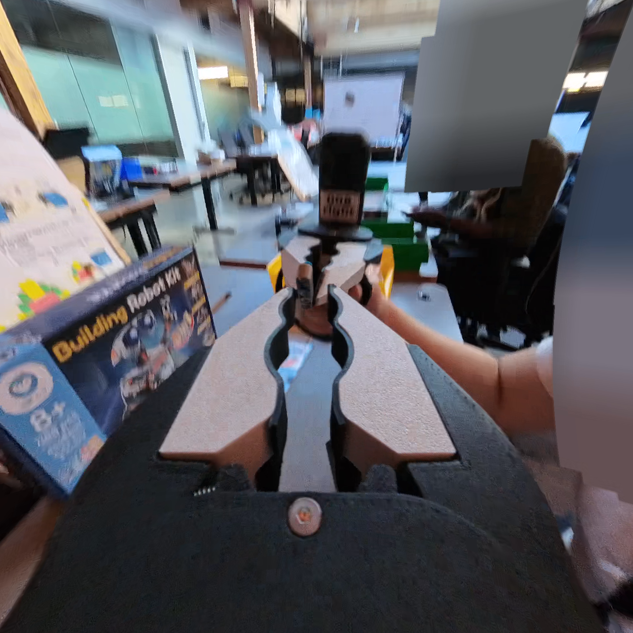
1. Work out how far the instruction sheet at [18, 224] is from the camera's viewpoint. Tell me briefly.
36.5 cm from the camera.
2. Estimate depth: the surface at [52, 414]. Tell me briefly.
28.9 cm, roughly.
3. I want to know how far the surface at [49, 259] is from the camera. Answer in a sentence.
The surface at [49, 259] sits about 39.3 cm away.
4. Depth reading at the blue kit box at [118, 343]? Tell me briefly.
Estimated at 35.4 cm.
